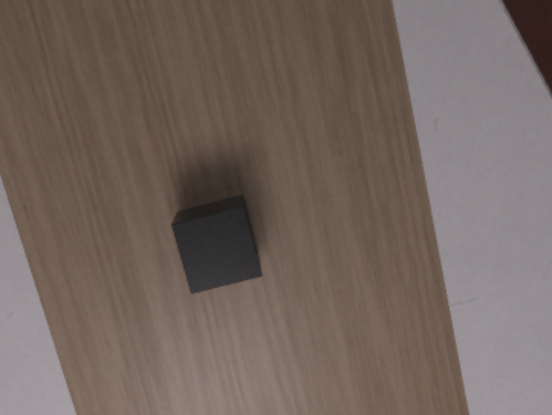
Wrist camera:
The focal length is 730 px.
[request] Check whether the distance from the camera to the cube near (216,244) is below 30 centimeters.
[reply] no
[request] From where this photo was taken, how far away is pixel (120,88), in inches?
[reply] 15.0 inches
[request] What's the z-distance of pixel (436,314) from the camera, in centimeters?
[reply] 41.2 centimeters
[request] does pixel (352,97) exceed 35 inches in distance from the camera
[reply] no
